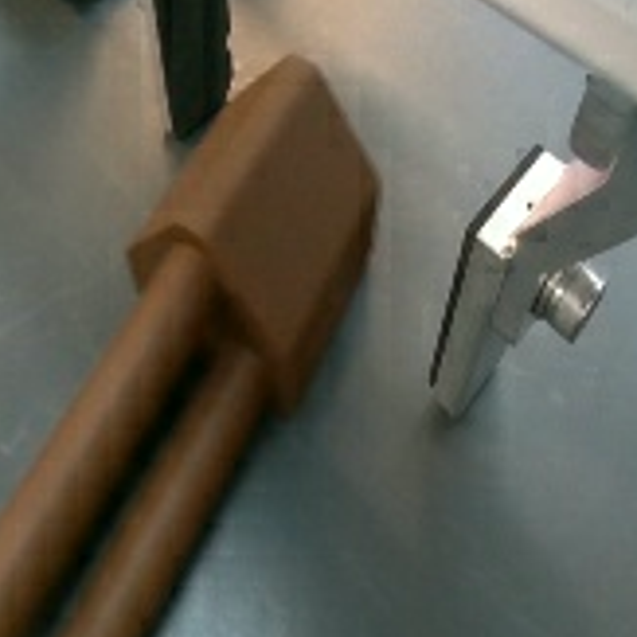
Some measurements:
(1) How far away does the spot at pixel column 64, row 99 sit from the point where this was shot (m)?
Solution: 0.173 meters
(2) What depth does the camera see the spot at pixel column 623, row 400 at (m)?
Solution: 0.137 meters
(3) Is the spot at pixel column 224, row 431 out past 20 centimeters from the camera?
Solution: no
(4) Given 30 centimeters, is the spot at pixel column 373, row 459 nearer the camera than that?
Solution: yes
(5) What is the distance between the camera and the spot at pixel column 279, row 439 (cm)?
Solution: 13.0 centimeters
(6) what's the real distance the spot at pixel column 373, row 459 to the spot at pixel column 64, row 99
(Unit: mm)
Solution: 118 millimeters
